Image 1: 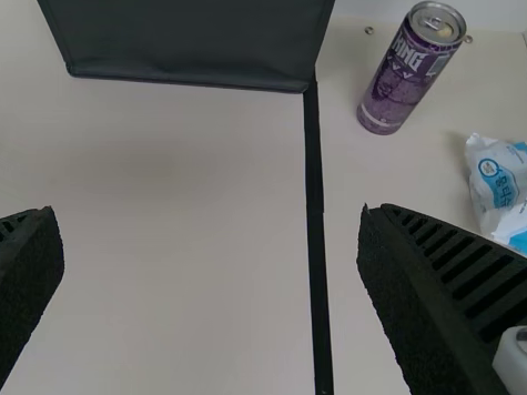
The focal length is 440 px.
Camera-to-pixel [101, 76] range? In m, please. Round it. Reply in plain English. The photo places pixel [101, 76] at a depth of 0.51 metres.
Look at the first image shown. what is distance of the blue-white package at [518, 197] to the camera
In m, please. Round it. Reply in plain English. Along the camera's viewing axis, the blue-white package at [518, 197] is 0.45 metres out.
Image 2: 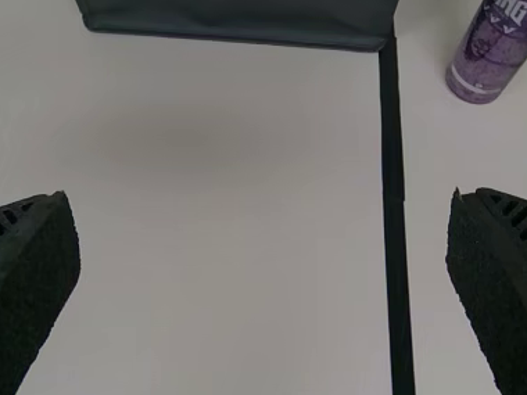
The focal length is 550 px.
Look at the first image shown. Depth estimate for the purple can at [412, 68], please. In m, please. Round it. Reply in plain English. The z-distance from the camera to the purple can at [412, 68] is 0.42 metres.
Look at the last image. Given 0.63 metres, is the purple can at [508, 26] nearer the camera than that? Yes
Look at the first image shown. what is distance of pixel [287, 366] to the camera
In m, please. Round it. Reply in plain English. Looking through the camera, pixel [287, 366] is about 0.41 metres away.
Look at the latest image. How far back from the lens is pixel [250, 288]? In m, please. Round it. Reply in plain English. The camera is separated from pixel [250, 288] by 0.44 metres.
